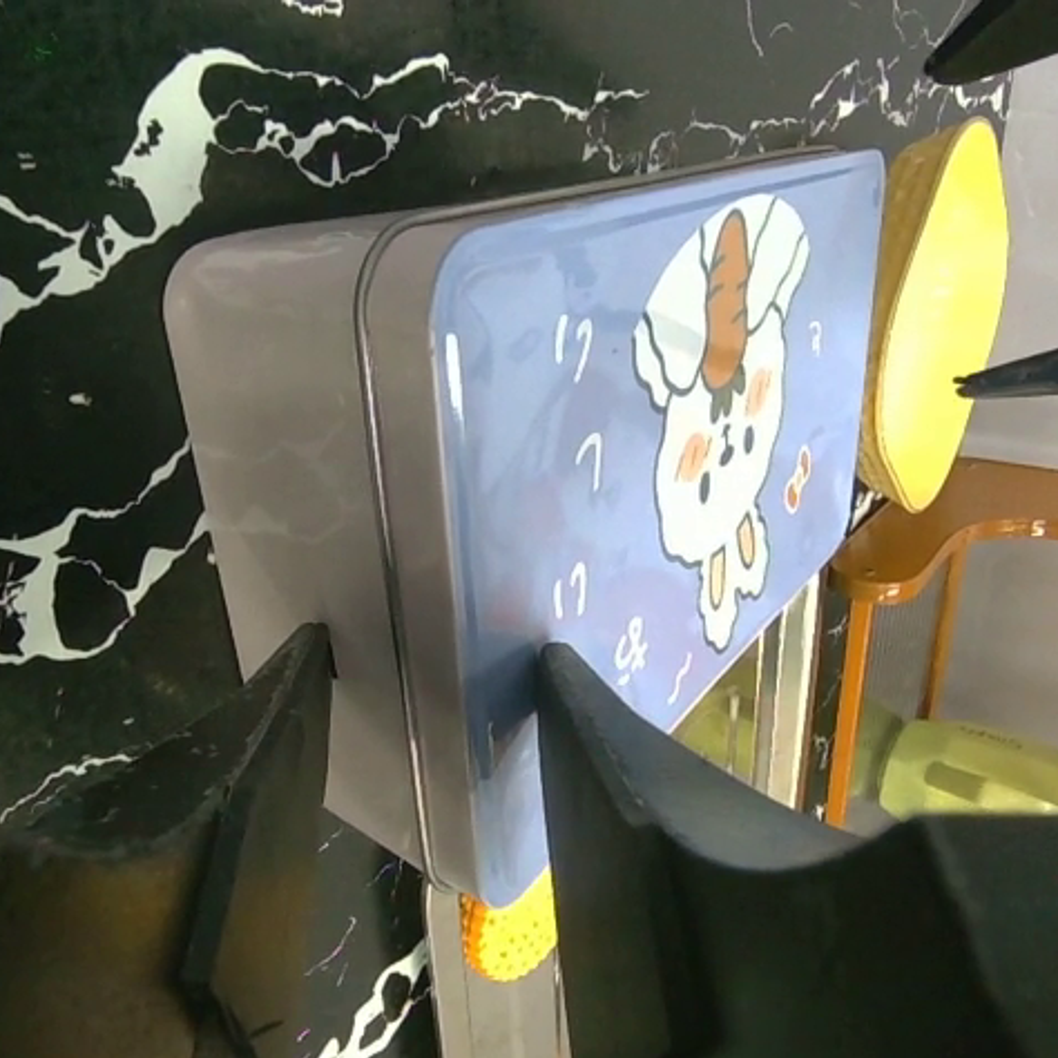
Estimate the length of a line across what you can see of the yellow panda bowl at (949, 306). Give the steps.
Actual size ≈ 15.5 cm
Edge pixels: (916, 510), (957, 129)
Size in the image = √((957 − 916)² + (510 − 129)²) = 383 px
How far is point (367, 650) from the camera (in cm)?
14.2
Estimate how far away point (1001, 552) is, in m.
0.560
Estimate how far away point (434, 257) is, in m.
0.110
